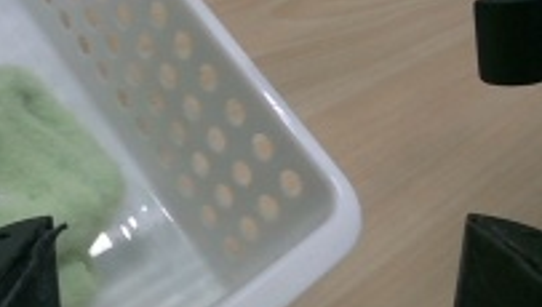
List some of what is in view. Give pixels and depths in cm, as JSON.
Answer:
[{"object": "basket", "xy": [222, 142], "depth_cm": 20.1}]

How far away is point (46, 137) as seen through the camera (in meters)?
0.184

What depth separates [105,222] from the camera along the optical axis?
7.22 inches

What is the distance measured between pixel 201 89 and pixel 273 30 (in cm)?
14.4

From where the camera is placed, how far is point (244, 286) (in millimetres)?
143

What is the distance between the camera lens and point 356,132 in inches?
12.47

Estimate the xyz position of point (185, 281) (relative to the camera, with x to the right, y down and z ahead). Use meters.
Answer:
(-0.034, 0.051, 0.226)

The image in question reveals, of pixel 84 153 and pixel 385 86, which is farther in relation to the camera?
pixel 385 86

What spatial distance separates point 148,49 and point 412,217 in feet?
0.528

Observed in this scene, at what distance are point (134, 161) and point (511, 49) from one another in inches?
6.10

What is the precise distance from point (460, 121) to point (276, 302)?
0.820ft

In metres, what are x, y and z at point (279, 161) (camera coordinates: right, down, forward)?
(0.002, 0.003, 0.185)

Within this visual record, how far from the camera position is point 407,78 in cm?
36.2

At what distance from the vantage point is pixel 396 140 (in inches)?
12.85

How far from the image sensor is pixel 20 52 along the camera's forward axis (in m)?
0.253

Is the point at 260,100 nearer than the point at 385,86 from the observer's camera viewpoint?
Yes

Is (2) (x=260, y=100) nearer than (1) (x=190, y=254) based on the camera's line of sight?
Yes

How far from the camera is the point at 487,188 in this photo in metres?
0.338
